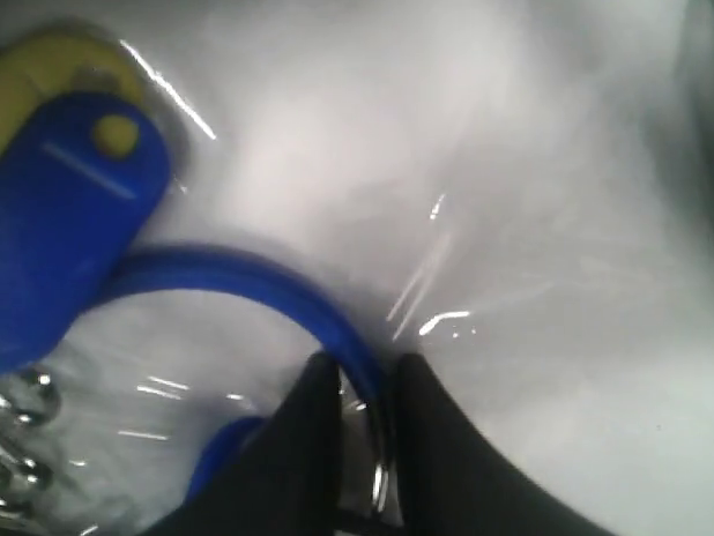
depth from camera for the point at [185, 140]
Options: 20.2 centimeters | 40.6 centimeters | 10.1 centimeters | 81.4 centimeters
10.1 centimeters
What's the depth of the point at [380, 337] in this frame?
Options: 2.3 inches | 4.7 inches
4.7 inches
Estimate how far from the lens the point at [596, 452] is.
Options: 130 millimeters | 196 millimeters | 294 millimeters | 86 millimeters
130 millimeters
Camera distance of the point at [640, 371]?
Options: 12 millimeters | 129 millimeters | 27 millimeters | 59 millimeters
129 millimeters
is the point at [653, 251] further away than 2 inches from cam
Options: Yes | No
Yes
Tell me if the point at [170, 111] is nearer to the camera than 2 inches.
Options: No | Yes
No
